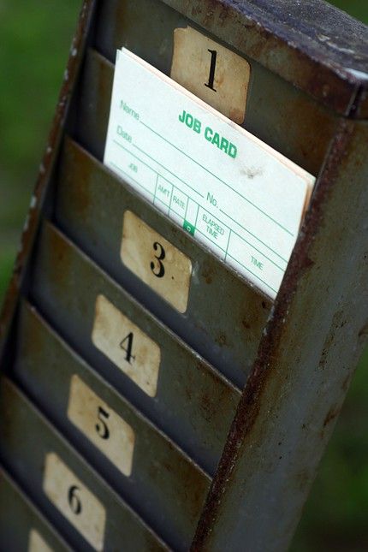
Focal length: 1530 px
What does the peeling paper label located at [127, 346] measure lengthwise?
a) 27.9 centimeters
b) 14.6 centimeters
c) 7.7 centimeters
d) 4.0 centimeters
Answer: d
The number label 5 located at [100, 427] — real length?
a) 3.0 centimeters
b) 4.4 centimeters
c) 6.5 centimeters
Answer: b
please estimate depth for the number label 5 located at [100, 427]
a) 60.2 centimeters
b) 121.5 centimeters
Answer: a
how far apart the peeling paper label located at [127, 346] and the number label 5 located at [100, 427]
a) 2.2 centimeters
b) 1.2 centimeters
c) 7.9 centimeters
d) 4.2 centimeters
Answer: d
